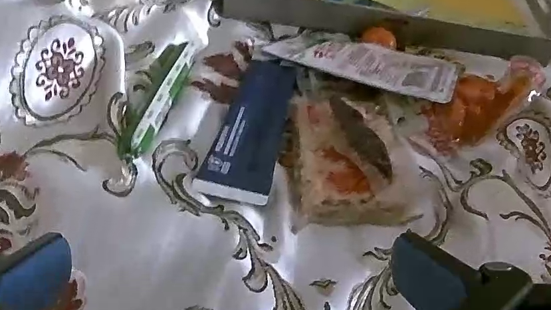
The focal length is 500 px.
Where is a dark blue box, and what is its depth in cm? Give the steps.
Pixel: (246, 132)
Endpoints: (222, 122), (283, 140)
Size in the image = √((283 - 222)² + (140 - 122)²) = 64 px
Actual size ≈ 4.2 cm
Distance from the camera = focal length · actual size / size in the image = 500 · 4.2 / 64 = 32.8 cm
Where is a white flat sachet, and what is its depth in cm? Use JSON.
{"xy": [372, 65], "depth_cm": 38.9}
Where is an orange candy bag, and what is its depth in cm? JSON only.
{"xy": [478, 105], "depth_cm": 35.9}
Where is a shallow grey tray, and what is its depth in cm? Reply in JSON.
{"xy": [385, 22], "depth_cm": 44.9}
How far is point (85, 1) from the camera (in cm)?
40.4
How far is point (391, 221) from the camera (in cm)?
29.3
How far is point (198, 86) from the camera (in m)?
0.363
